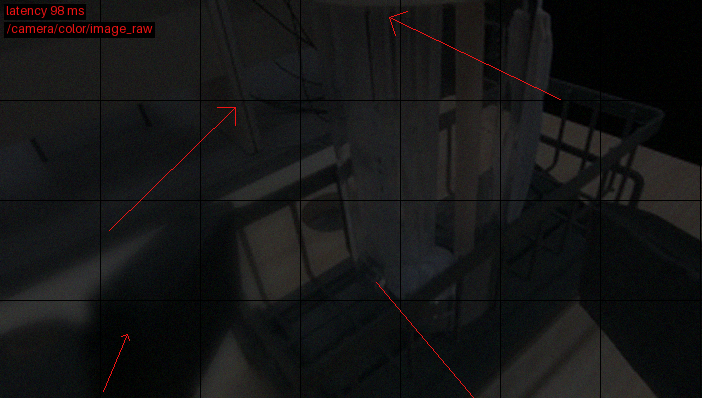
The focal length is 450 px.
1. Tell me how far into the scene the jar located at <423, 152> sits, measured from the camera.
150 millimeters
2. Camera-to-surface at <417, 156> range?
152 millimeters
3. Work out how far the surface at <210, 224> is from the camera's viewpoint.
87 millimeters
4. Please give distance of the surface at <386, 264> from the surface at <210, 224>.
109 millimeters
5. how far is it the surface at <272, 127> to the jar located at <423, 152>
1831 millimeters
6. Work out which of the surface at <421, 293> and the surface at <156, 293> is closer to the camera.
the surface at <156, 293>
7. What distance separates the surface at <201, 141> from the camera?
1899 millimeters
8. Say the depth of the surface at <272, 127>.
1923 millimeters
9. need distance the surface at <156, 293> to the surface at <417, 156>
101 millimeters
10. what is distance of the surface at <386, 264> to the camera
186 millimeters
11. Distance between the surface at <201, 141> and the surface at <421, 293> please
1874 millimeters
